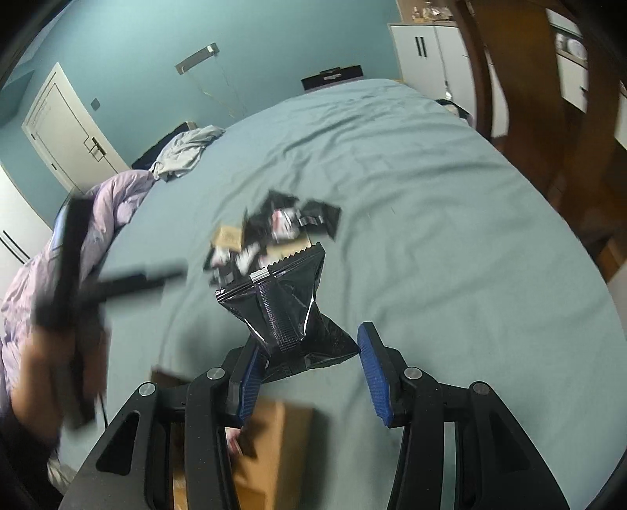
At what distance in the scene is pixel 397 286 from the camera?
0.26 metres

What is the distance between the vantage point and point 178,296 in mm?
364

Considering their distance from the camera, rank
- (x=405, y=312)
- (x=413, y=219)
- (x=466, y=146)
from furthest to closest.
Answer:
(x=466, y=146) > (x=413, y=219) > (x=405, y=312)

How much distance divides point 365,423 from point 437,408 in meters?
0.17

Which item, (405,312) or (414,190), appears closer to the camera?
(405,312)

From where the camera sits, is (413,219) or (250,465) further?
(413,219)

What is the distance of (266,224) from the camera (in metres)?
0.34

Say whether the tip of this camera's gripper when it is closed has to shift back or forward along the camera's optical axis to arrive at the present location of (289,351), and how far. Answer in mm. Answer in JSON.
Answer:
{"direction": "back", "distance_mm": 32}

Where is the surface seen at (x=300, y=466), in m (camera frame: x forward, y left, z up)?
(0.174, 0.013, -0.191)

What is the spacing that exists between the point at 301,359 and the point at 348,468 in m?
0.17

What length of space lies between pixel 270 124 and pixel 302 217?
0.52 meters

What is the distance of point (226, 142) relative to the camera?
2.364ft

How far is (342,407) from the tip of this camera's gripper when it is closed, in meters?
0.13

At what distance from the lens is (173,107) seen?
4.283 ft

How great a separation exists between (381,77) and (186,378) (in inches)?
77.08

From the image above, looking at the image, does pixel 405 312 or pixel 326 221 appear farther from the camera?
pixel 326 221

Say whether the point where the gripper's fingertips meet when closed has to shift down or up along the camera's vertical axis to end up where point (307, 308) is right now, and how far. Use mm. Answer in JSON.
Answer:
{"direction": "up", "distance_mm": 18}

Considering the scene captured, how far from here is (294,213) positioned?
0.34 m

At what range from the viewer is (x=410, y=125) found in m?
0.42

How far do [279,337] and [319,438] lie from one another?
172mm

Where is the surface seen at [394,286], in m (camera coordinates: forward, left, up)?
(0.258, -0.089, -0.022)

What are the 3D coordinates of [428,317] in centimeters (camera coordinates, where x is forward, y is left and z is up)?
(22.6, -11.9, -5.2)

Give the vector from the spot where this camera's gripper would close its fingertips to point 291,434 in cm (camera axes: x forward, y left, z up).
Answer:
(3.8, 2.0, -10.4)

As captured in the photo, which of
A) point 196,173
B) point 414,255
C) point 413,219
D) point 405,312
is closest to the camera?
point 405,312

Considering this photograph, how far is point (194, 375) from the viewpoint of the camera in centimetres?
27.5

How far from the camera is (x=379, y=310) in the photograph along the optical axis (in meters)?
0.25

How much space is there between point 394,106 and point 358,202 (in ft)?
1.27
